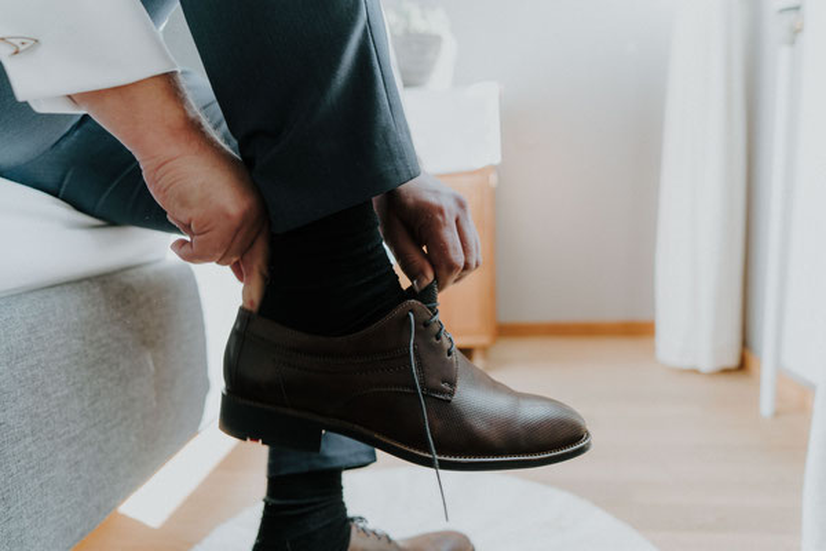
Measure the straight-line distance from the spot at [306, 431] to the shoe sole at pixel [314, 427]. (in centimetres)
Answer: approx. 0.7 centimetres
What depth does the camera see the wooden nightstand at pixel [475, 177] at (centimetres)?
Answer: approx. 156.6 centimetres
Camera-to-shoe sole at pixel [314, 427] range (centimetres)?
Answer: approx. 64.0 centimetres
